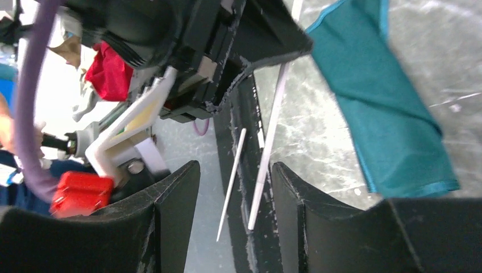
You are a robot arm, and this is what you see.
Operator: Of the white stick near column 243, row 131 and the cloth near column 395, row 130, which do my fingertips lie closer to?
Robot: the cloth
